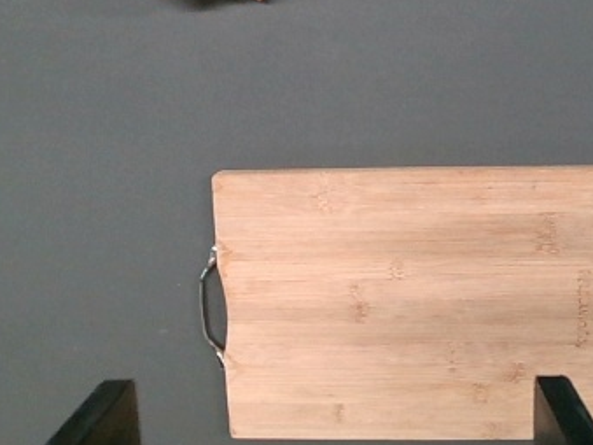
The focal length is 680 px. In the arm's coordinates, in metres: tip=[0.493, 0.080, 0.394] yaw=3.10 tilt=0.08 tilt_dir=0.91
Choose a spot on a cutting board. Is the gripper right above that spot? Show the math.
Cutting board: pixel (401, 302)
Spot straight below the gripper: (392, 165)
Error right in the image ≈ 0.006 m
Error up in the image ≈ -0.115 m
Image right, in the arm's axes = (cos(yaw), sin(yaw)) = (cos(3.10), sin(3.10)) = (-0.999, 0.042)
Image up, in the arm's axes = (-sin(yaw), cos(yaw)) = (-0.042, -0.999)
Move = error right × image right + error up × image up = 0.006 × (-0.999, 0.042) + (-0.115) × (-0.042, -0.999) = (-0.001, 0.115) m
New position = tip + move = (0.493, 0.080) + (-0.001, 0.115) = (0.492, 0.195) m
Length of the move = √((-0.001)² + 0.115²) = 0.115 m
Lined up (within 0.02 m)? 0.115 ≥ 0.02, so no
